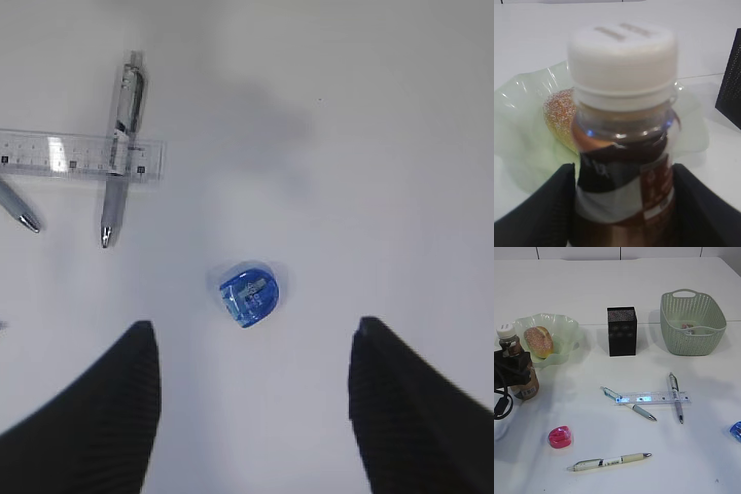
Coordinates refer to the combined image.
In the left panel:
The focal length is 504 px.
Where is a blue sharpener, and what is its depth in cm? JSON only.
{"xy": [248, 295], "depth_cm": 36.3}
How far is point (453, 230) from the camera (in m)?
0.381
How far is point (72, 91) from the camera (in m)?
0.390
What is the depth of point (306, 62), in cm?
39.0
